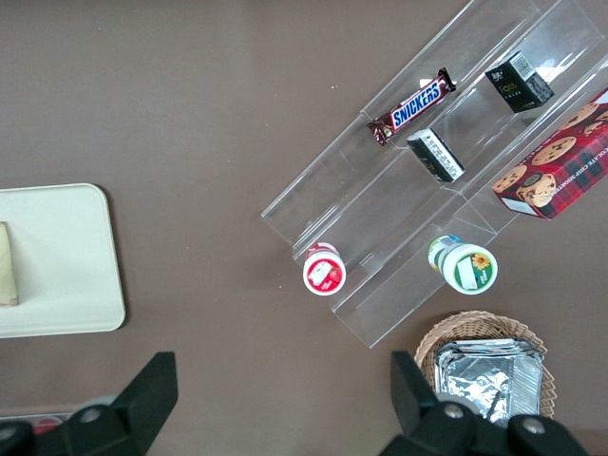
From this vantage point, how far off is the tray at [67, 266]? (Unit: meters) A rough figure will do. I'd estimate 0.65m.
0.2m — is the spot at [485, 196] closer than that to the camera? no
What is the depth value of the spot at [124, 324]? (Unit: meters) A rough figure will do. Maybe 0.66m.
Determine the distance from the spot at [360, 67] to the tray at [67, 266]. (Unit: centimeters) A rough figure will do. It comes to 59cm.
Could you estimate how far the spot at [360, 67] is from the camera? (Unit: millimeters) The depth is 586mm.
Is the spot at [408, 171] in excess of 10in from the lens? yes
